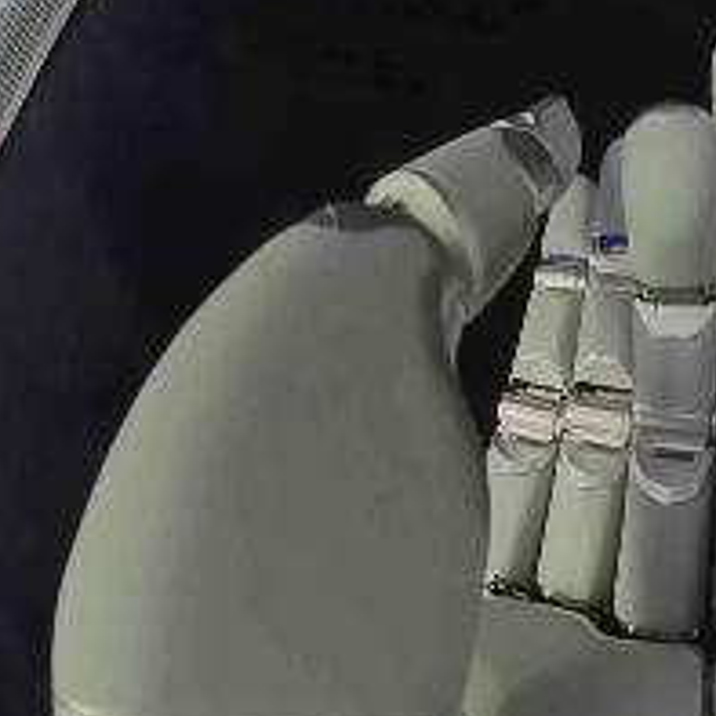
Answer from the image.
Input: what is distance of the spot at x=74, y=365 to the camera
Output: The spot at x=74, y=365 sits about 85.1 cm away.
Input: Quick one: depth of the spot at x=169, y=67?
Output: About 91.8 cm.
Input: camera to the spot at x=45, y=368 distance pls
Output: Approximately 87.5 cm.
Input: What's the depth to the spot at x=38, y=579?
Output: 81.6 cm or so.
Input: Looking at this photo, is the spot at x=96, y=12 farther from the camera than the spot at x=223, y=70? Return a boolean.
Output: True
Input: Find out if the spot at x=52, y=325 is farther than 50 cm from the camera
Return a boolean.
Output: True
